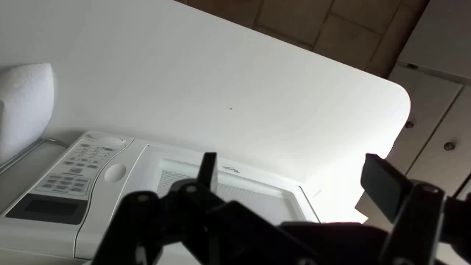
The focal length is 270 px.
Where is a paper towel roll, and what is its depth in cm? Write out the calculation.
Location: (27, 81)
Endpoints: (27, 65), (27, 146)
Size in the image = 146 - 65 = 81 px
Actual size ≈ 16.2 cm
Distance from the camera = focal length · actual size / size in the image = 270 · 16.2 / 81 = 54.0 cm
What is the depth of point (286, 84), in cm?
58.3
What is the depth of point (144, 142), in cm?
58.2
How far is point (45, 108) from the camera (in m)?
0.55
